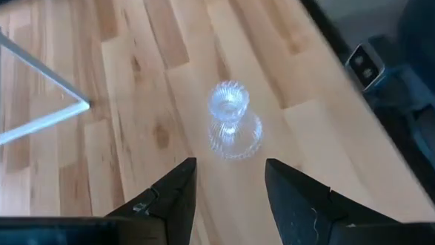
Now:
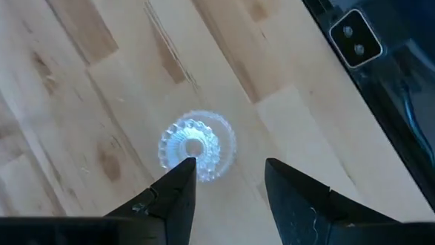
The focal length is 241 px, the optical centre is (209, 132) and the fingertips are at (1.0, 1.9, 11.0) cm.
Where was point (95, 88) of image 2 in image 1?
[167, 84]
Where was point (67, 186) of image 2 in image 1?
[127, 145]
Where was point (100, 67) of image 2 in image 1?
[174, 71]
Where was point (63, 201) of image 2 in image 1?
[120, 156]
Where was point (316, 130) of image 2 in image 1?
[331, 135]
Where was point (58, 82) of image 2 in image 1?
[143, 76]
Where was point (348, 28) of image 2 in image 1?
[360, 57]
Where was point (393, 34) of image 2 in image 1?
[392, 60]
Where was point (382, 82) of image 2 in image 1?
[393, 108]
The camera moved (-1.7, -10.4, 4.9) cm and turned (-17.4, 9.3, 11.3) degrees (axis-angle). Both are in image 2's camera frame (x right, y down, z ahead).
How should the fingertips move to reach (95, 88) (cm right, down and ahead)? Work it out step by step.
In image 1: (167, 84)
Lens distortion: small
Corrected for the turn = (167, 84) rotated by (17.4, -9.3, -11.3) degrees = (99, 11)
Disparity in y = 11 − 88 = -77 px
Pixels from centre = 11 − 132 = -121 px
Depth = (focal length × move down − pixels from centre × move ahead) / disparity = (241 × (-10.4) − (-121) × 4.9) / (-77) = (-2506.4 − (-592.9)) / (-77) = -1913.5 / (-77) = 24.9 cm
Right of the camera ≈ -12.0 cm
Down from the camera ≈ -4.5 cm
Offset = (right, down, depth) − fingertips = (-12.0, -4.5, 24.9) − (1.0, 1.9, 11.0) = (-13.0, -6.4, 13.9) cm
Between the fingers? no
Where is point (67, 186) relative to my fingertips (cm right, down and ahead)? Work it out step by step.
In image 1: (127, 145)
Lens distortion: small
Corrected for the turn = (127, 145) rotated by (17.4, -9.3, -11.3) degrees = (75, 91)
Disparity in y = 91 − 186 = -95 px
Pixels from centre = 91 − 132 = -41 px
Depth = (focal length × move down − pixels from centre × move ahead) / disparity = (241 × (-10.4) − (-41) × 4.9) / (-95) = (-2506.4 − (-200.9)) / (-95) = -2305.5 / (-95) = 24.3 cm
Right of the camera ≈ -14.5 cm
Down from the camera ≈ 5.5 cm
Offset = (right, down, depth) − fingertips = (-14.5, 5.5, 24.3) − (1.0, 1.9, 11.0) = (-15.5, 3.6, 13.3) cm
Between the fingers? no
